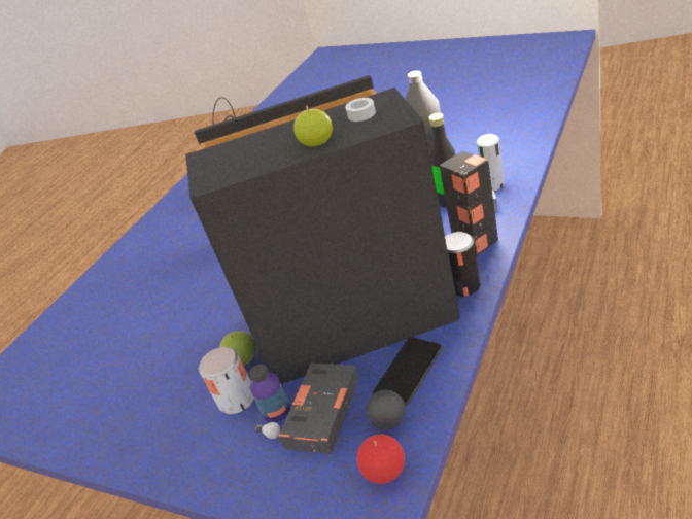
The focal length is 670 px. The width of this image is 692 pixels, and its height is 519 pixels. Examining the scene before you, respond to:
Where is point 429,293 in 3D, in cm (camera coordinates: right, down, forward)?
(15.8, 6.5, 126.1)

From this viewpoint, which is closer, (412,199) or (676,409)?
(412,199)

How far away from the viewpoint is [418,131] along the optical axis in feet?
3.507

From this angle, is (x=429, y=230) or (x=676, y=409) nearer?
(x=429, y=230)

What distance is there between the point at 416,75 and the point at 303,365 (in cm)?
70.5

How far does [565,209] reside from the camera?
2.770m

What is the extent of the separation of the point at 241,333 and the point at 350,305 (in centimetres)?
25.4

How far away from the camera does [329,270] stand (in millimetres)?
1177

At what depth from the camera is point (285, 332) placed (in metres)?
1.230

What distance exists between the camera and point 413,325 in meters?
1.296

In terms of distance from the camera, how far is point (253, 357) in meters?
1.376

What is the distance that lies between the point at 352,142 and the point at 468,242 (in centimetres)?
36.4

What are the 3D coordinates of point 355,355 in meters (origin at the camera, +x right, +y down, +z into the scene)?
(0.019, 0.186, 1.303)

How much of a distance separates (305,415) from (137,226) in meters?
0.984

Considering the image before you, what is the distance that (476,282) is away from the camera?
53.21 inches

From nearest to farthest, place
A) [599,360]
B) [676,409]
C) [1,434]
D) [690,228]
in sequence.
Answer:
[1,434], [676,409], [599,360], [690,228]

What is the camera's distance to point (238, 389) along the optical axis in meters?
1.235
